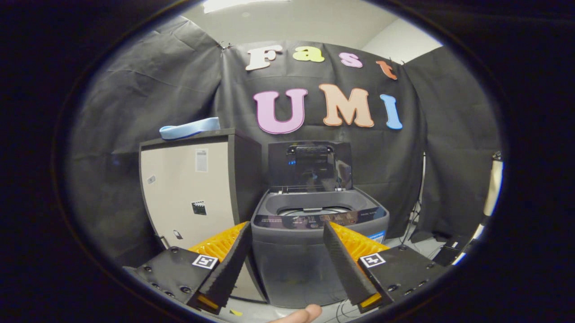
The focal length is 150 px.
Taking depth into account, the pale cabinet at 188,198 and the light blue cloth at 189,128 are 7.6in apart.
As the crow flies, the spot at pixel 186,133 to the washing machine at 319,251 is 17.5in.
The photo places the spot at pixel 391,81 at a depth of 28.4in.
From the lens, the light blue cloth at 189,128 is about 10.6in away.
